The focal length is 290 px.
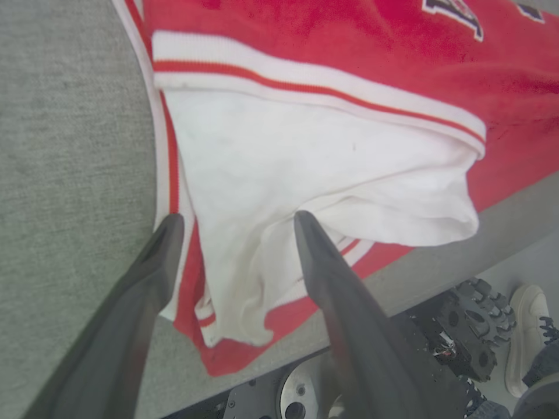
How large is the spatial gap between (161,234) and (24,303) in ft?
0.21

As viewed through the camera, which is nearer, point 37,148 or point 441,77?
point 37,148

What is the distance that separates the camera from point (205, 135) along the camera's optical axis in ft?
0.38

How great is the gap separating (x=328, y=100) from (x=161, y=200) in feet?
0.29

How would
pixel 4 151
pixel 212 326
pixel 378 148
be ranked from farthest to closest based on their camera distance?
pixel 378 148 > pixel 212 326 > pixel 4 151

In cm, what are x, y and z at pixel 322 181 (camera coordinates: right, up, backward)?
(2.1, 1.4, -14.2)

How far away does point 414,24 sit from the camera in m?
0.16

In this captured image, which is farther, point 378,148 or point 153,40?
point 378,148

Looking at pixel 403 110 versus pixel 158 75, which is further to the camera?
pixel 403 110

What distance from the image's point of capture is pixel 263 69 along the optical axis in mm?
122

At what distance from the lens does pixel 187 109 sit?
0.11 m

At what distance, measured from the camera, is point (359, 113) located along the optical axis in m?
0.14

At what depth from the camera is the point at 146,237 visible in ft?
0.37

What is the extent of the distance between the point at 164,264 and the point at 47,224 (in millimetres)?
57

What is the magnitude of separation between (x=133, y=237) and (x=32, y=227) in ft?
0.11

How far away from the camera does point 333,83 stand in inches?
5.45

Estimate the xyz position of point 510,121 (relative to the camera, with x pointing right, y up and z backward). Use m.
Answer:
(0.154, 0.059, -0.199)

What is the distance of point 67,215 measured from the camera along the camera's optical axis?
0.10 meters

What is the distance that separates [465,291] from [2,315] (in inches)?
24.54

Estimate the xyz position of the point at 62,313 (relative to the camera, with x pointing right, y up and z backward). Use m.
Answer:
(-0.082, -0.039, -0.101)

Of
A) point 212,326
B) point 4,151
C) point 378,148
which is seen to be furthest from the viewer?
point 378,148

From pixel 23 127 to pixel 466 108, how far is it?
0.22 m

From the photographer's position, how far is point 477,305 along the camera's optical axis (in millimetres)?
534
